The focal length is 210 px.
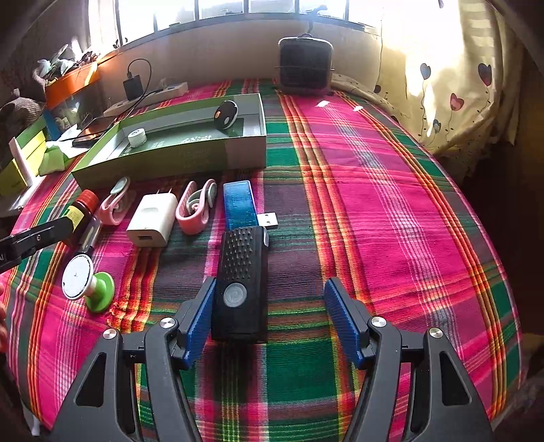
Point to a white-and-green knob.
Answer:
[88, 282]

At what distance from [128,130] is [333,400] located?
1.382ft

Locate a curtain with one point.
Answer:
(452,74)

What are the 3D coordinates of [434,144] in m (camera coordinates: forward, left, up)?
(0.368, -0.406, 0.207)

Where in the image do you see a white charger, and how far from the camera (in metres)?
(153, 219), 0.134 metres

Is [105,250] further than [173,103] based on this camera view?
No

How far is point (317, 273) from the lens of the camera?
13.0 cm

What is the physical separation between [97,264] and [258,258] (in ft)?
0.47

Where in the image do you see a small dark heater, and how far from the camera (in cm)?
(305,64), 31.8 cm

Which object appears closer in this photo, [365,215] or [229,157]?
[365,215]

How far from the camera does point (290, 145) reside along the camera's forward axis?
228 mm

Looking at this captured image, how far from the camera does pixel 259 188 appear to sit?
18.1 centimetres

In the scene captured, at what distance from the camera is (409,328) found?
102mm

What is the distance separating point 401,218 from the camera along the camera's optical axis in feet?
0.53

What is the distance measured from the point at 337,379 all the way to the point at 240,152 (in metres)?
0.19

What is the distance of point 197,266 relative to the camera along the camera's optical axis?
0.440 ft

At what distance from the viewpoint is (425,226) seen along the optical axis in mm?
154

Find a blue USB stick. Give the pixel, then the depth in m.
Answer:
(239, 204), 0.149 m

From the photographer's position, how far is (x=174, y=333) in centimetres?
6.9

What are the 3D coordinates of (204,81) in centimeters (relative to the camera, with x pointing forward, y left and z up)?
(49.1, 19.6, 43.8)

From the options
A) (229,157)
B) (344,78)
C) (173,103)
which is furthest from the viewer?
(344,78)

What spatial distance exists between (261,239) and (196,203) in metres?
0.06
